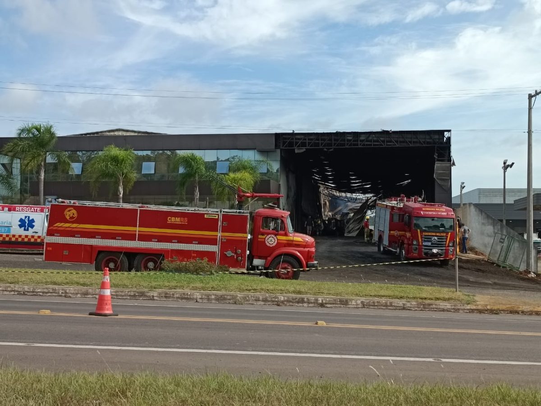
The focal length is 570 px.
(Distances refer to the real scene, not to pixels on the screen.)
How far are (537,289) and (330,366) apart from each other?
16.9m

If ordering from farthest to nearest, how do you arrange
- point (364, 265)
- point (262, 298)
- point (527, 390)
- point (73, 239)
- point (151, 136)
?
point (151, 136), point (364, 265), point (73, 239), point (262, 298), point (527, 390)

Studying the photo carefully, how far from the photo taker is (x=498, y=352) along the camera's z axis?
870 cm

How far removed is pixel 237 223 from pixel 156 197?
32.0m

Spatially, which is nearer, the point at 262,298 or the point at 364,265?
the point at 262,298

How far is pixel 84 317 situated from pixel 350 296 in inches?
273

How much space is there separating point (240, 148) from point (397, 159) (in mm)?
17171

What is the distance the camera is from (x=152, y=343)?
8523 mm

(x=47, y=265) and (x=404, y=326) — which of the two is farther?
(x=47, y=265)

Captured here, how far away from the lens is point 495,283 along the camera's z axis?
23219 millimetres

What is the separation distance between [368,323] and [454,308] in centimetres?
414

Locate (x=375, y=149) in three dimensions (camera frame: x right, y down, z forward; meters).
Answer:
(9.65, -4.86, 52.72)

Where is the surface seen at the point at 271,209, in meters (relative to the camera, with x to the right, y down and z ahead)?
(0.03, 0.25, 21.67)

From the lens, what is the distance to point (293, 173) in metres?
61.0

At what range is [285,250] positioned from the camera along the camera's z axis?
2072cm

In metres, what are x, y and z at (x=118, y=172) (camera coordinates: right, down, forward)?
(-10.74, -2.15, 40.59)

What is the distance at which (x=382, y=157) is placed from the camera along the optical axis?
188 ft

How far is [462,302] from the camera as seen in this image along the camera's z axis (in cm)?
1491

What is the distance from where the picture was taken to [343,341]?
9297 millimetres

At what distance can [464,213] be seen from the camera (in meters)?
38.5

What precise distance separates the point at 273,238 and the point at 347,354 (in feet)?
41.8

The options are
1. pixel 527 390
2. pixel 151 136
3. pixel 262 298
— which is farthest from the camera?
pixel 151 136

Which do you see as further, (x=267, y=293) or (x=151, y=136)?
(x=151, y=136)
